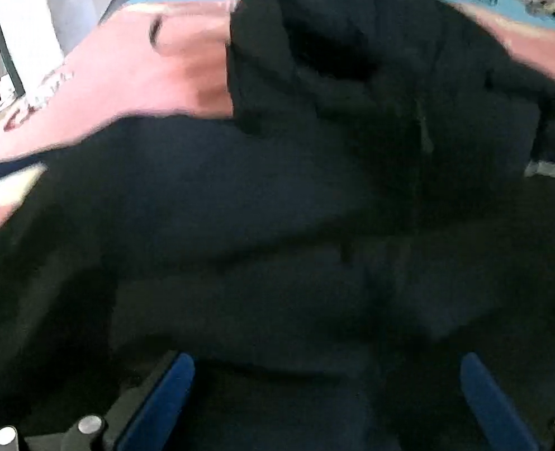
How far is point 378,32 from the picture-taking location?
0.27m

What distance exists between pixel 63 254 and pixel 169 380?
0.421 feet

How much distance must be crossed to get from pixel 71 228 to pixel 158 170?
0.221ft

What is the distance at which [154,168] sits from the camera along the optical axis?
21.0 centimetres

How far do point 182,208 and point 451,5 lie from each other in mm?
391

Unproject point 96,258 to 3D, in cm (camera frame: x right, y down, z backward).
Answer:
(-10.6, 1.7, -17.9)

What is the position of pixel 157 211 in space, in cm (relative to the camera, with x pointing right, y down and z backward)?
(-7.0, -0.9, -19.3)

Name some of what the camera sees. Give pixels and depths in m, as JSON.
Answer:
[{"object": "large dark navy puffer jacket", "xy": [332, 190], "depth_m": 0.196}]

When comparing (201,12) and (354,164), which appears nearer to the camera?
(354,164)

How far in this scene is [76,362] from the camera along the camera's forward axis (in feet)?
0.48

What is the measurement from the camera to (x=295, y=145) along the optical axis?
0.712 ft

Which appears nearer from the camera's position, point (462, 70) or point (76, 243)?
point (76, 243)

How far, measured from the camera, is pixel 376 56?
0.890 feet

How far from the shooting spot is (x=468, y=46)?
0.30 m

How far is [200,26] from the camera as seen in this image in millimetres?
527

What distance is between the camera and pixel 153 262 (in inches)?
7.00

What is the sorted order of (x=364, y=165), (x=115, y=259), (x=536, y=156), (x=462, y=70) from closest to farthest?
1. (x=115, y=259)
2. (x=364, y=165)
3. (x=536, y=156)
4. (x=462, y=70)

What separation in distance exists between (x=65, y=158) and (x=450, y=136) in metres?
0.28
